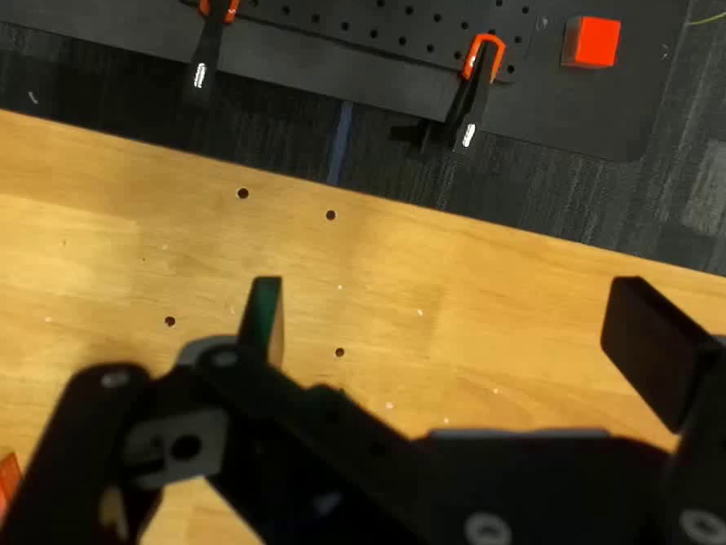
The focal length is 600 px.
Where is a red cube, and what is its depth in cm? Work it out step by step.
Pixel: (591, 41)
Edges: (564, 39), (618, 46)
Apparent size = sqrt((618 - 564)**2 + (46 - 39)**2) = 54 px
Physical size ~ 5.0 cm
Distance = focal length * physical size / apparent size = 600 * 5.0 / 54 = 55.6 cm
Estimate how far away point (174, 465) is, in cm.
11.2
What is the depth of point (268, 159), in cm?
126.7
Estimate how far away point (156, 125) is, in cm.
122.1
